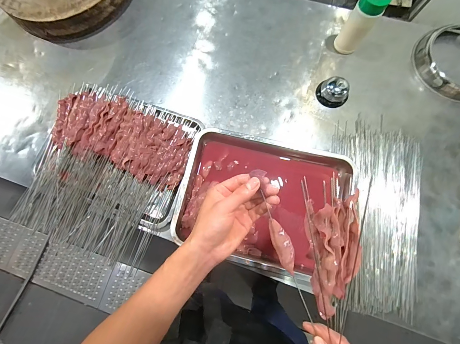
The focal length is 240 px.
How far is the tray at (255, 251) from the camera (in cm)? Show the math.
Edges: (193, 138), (348, 195)
Real span ≈ 38.6 cm
Span in the image = √((348 - 193)² + (195 - 138)²) = 165 px
Depth = focal length · real span / span in the image = 240 · 38.6 / 165 = 56.1 cm
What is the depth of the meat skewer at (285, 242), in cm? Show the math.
Edges: (255, 170), (310, 322)
Real span ≈ 21.0 cm
Span in the image = √((310 - 255)² + (322 - 170)²) = 162 px
Depth = focal length · real span / span in the image = 240 · 21.0 / 162 = 31.1 cm
